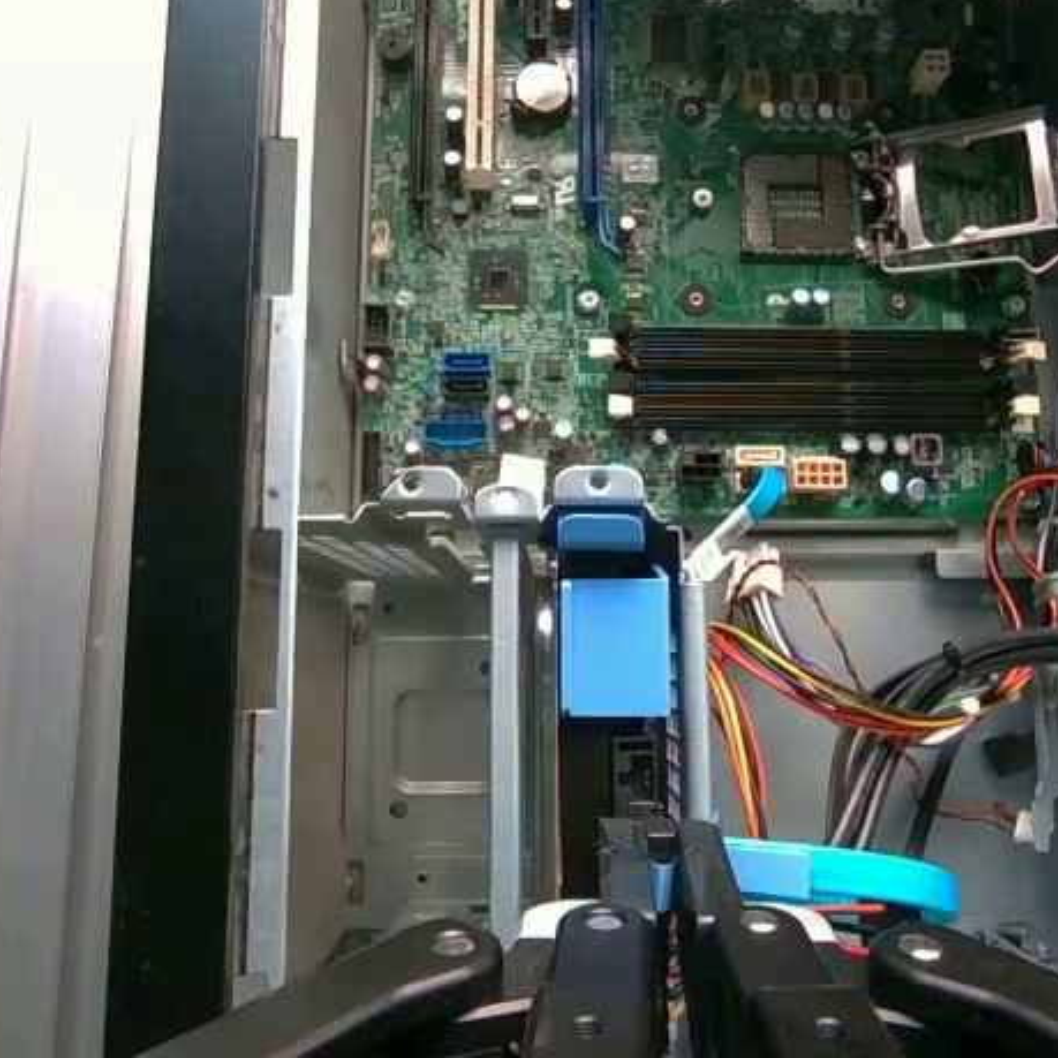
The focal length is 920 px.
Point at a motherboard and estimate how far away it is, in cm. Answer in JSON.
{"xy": [651, 217], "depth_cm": 34.2}
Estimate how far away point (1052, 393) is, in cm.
34.4
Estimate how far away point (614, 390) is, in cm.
32.4
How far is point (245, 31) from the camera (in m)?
0.172
